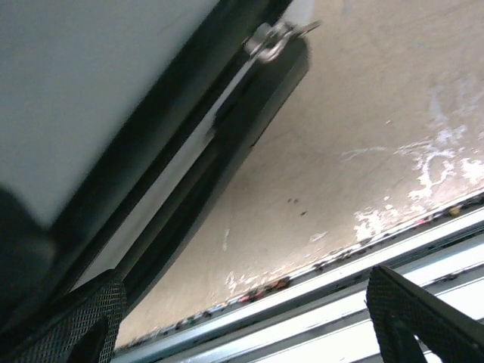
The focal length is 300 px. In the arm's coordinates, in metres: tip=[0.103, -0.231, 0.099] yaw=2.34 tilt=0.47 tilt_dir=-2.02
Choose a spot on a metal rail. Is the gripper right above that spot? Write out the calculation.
Metal rail: pixel (318, 302)
Where the gripper would land: (271, 229)
Gap right in the picture ≈ 0.028 m
Gap up in the picture ≈ -0.047 m
Picture right, in the arm's axes = (cos(yaw), sin(yaw)) = (cos(2.34), sin(2.34)) = (-0.696, 0.718)
Picture up, in the arm's axes = (-sin(yaw), cos(yaw)) = (-0.718, -0.696)
Move = gap right × picture right + gap up × picture up = 0.028 × (-0.696, 0.718) + (-0.047) × (-0.718, -0.696) = (0.014, 0.053) m
Goal = tip + move = (0.103, -0.231) + (0.014, 0.053) = (0.117, -0.178) m
Length of the move = √(0.014² + 0.053²) = 0.055 m
Lined up (within 0.02 m)? 0.055 ≥ 0.02, so no
